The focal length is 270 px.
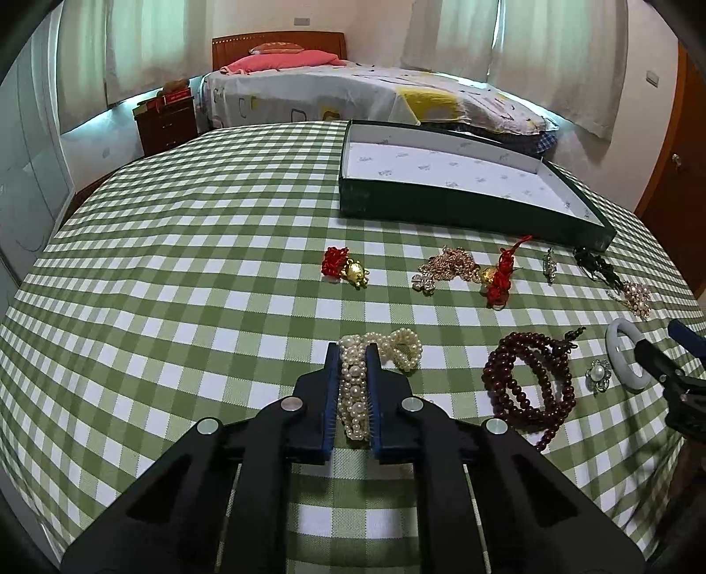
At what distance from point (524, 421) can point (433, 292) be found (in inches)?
3.92

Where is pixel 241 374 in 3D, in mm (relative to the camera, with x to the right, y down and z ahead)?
(-58, 46, 127)

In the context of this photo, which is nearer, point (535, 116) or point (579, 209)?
point (579, 209)

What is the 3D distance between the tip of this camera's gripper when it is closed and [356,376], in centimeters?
1.8

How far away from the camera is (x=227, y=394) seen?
118 mm

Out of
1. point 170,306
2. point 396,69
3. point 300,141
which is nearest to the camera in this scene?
point 170,306

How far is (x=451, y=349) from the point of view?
0.473 ft

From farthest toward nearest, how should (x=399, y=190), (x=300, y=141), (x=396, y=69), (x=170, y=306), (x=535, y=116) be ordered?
1. (x=396, y=69)
2. (x=535, y=116)
3. (x=300, y=141)
4. (x=399, y=190)
5. (x=170, y=306)

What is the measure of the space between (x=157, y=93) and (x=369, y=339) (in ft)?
7.750

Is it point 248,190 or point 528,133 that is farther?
point 528,133

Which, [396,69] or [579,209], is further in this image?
[396,69]

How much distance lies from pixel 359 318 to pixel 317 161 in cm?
23.1

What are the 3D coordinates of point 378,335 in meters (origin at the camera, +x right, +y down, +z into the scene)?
(0.013, 0.027, 0.142)

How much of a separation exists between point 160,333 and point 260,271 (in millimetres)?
81

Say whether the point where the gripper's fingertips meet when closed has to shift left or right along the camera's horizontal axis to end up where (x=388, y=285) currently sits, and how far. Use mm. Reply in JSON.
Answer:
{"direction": "right", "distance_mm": 23}

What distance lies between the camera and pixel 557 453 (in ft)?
0.314

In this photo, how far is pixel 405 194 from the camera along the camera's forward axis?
20.3 centimetres

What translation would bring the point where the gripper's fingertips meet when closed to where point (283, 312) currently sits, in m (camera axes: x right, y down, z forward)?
(-0.041, -0.019, 0.025)

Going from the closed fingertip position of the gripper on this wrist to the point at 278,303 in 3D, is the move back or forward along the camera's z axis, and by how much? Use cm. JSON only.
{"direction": "forward", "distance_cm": 2.9}

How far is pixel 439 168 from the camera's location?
31.3 centimetres

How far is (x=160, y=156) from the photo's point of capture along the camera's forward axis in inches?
13.95

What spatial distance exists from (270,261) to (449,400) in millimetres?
144

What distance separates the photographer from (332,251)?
0.175 m

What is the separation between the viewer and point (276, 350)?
0.454ft

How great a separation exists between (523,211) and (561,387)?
15.6 centimetres

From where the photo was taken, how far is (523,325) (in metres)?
0.157

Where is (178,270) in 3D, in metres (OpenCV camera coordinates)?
(-0.132, -0.011, 0.173)
